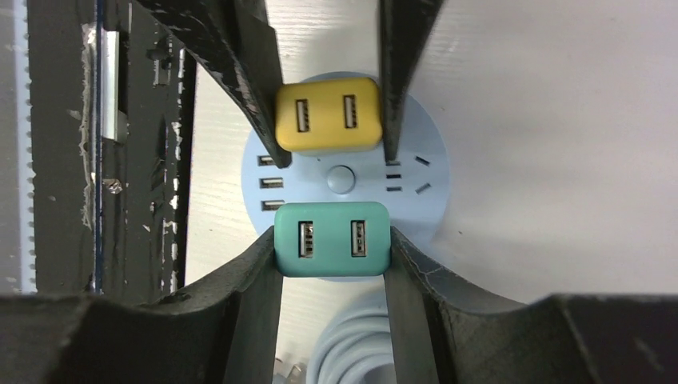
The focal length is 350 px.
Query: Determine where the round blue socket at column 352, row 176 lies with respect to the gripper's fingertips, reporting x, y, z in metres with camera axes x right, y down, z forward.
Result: [0.009, -0.025, 0.025]
